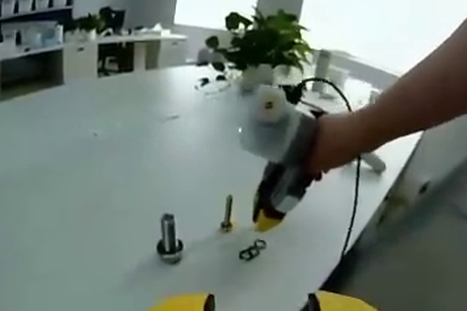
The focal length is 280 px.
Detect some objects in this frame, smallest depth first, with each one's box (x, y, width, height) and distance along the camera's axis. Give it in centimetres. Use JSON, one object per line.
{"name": "silver metal bolt", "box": [161, 214, 16, 39], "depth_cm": 31.8}
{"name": "green potted plant", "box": [199, 9, 112, 82], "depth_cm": 99.5}
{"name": "green potted plant", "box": [64, 14, 41, 27], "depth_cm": 248.2}

